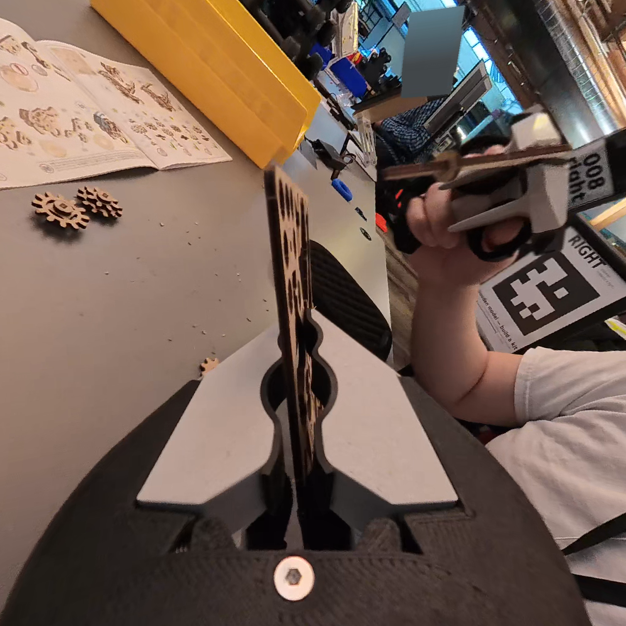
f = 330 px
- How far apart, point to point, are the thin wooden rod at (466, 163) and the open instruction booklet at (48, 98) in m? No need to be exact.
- approximately 0.32 m
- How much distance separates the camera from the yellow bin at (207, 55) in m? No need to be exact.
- approximately 0.44 m
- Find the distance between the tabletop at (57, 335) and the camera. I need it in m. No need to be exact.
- approximately 0.17 m
